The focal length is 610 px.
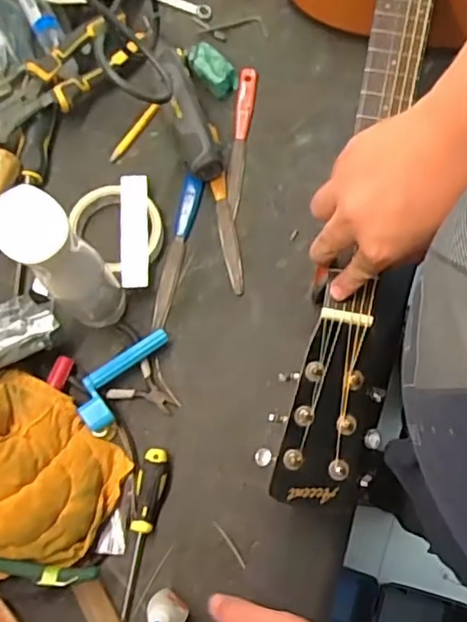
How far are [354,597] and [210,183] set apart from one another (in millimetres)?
899

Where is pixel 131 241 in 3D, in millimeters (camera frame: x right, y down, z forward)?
(-102, -69, 629)

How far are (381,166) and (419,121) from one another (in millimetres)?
36

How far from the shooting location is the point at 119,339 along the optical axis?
0.611m

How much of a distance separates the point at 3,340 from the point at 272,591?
331 mm

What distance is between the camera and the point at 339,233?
1.441 ft

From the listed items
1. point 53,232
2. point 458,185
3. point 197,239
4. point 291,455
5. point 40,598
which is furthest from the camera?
point 197,239

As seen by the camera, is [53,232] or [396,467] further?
[396,467]

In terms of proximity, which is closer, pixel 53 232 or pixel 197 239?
pixel 53 232

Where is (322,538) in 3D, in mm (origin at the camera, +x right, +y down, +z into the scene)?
(82, 210, 544)

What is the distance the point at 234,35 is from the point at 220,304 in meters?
0.318

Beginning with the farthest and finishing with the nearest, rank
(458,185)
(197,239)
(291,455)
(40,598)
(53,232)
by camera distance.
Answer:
(197,239)
(40,598)
(291,455)
(53,232)
(458,185)

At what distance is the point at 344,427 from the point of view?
496mm

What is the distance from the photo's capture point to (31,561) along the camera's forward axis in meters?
0.525

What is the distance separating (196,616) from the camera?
538mm

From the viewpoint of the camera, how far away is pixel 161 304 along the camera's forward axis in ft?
2.046

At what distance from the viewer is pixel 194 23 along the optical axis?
2.371ft

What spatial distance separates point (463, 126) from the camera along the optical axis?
0.380 m

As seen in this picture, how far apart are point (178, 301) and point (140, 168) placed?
0.500 feet

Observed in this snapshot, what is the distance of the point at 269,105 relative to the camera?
0.685 m

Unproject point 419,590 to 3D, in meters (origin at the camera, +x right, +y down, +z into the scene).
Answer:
(0.367, 0.551, 1.144)

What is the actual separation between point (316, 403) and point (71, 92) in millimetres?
423

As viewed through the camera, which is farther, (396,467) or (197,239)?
(197,239)
